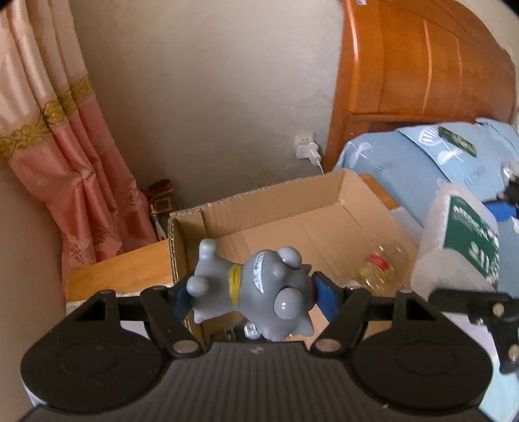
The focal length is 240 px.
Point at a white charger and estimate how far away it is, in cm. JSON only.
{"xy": [307, 149], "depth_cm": 90.8}
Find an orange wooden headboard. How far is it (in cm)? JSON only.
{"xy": [422, 65], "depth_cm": 56.8}
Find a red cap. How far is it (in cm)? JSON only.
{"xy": [380, 264], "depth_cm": 22.8}
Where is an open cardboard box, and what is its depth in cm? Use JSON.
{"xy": [324, 195], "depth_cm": 34.0}
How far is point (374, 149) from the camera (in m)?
0.651
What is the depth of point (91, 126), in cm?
42.4
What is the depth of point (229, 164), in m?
0.891
